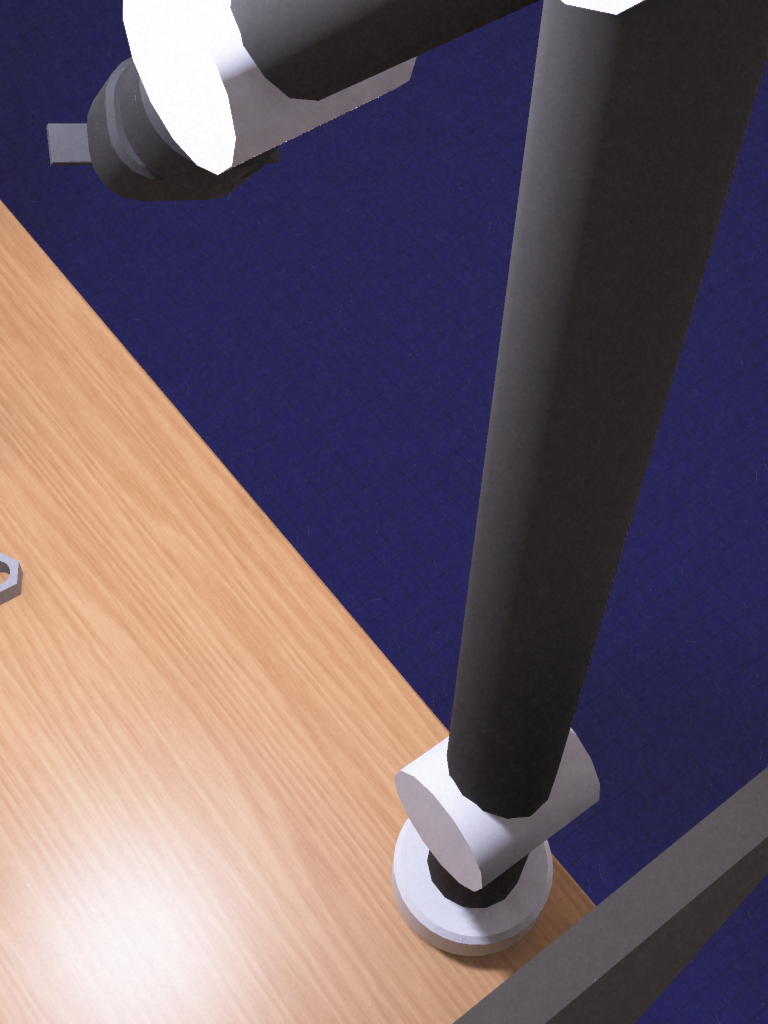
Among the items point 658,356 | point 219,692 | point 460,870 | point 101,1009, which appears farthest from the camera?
point 219,692

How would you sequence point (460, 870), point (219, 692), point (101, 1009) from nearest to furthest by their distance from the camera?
point (460, 870) → point (101, 1009) → point (219, 692)

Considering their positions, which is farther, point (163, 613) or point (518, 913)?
point (163, 613)

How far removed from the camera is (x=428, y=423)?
226.8 centimetres

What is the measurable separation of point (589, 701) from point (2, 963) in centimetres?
125.5

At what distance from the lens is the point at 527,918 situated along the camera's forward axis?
879 millimetres

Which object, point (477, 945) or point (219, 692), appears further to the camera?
point (219, 692)

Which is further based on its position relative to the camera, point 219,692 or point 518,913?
point 219,692

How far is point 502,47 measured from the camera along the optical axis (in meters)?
2.76

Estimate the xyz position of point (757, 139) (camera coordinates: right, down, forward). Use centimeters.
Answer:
(71.1, -70.9, 265.5)

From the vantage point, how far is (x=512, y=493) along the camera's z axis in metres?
0.51

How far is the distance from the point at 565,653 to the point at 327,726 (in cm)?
41.0

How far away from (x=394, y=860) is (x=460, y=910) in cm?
5.3

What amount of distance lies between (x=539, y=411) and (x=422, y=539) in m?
1.69

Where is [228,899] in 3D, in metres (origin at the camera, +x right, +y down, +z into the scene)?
(-0.102, 0.253, 0.911)

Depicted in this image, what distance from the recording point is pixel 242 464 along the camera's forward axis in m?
2.21

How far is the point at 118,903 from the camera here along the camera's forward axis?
907mm

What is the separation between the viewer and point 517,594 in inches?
21.98

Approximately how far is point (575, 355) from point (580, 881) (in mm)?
1554

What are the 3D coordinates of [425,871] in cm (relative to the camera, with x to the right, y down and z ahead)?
(2.7, 23.0, 89.1)

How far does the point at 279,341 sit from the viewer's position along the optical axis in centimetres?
234.5

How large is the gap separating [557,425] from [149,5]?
0.22 metres

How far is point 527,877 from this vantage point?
0.89 metres
